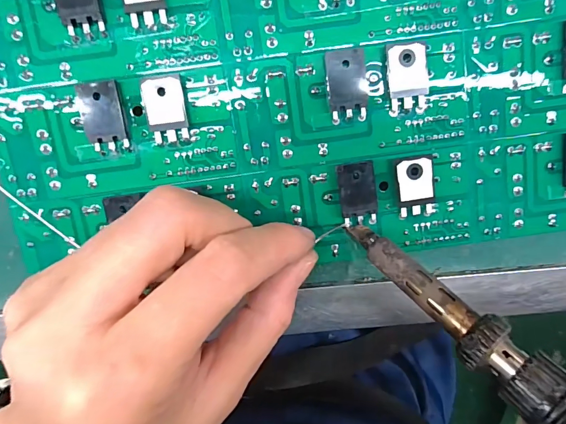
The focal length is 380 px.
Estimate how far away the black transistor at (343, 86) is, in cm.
14.9
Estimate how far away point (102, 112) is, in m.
0.144
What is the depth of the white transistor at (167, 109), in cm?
14.8
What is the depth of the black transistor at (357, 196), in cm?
15.7
